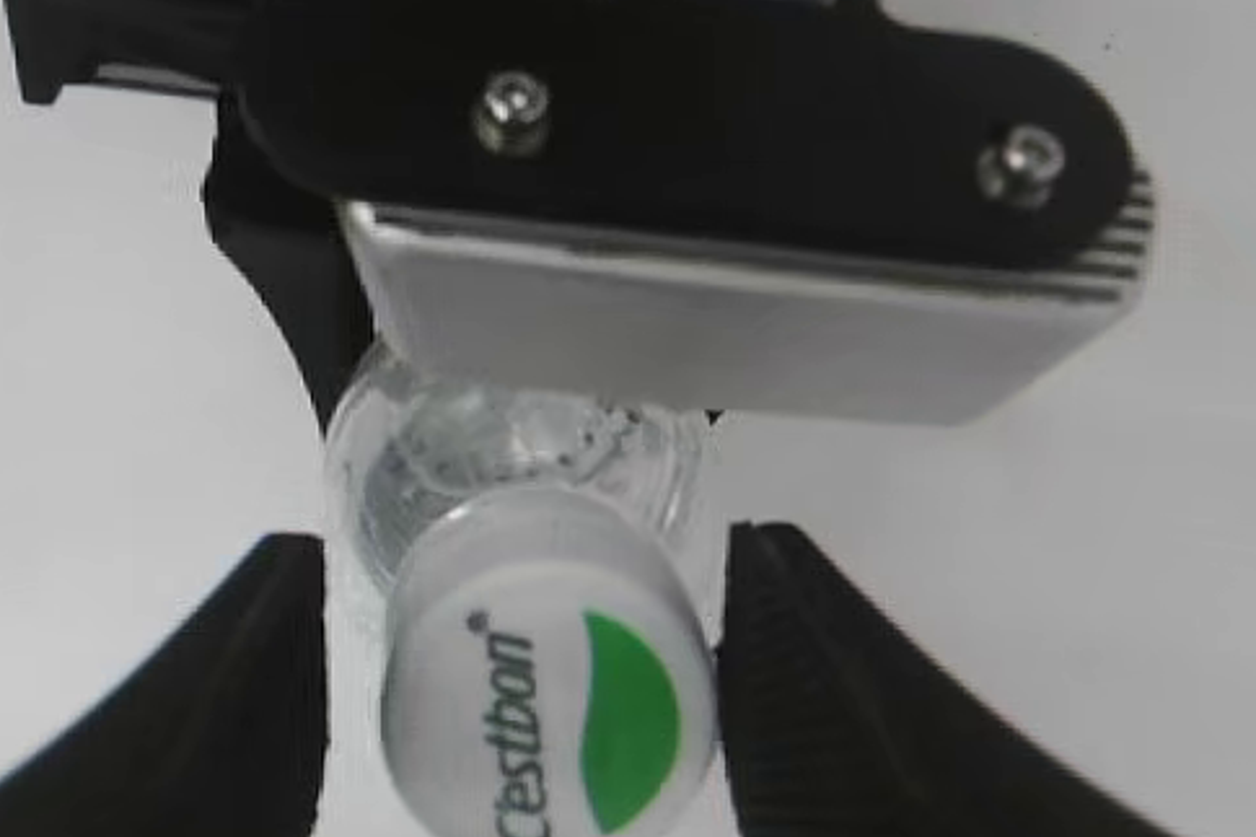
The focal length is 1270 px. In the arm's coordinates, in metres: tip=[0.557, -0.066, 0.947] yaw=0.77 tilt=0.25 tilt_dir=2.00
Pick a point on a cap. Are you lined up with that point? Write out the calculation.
Cap: at (542, 685)
Spot straight below the gripper: (530, 628)
Offset right in the image ≈ 0.000 m
Offset up in the image ≈ -0.001 m
Image right, in the arm's axes = (cos(yaw), sin(yaw)) = (cos(0.77), sin(0.77)) = (0.718, 0.696)
Image up, in the arm's axes = (-sin(yaw), cos(yaw)) = (-0.696, 0.718)
Move = offset right × image right + offset up × image up = 0.000 × (0.718, 0.696) + (-0.001) × (-0.696, 0.718) = (0.001, -0.001) m
Goal = tip + move = (0.557, -0.066) + (0.001, -0.001) = (0.558, -0.067) m
Length of the move = √(0.001² + (-0.001)²) = 0.001 m
Lined up (within 0.02 m)? 0.001 < 0.02, so yes
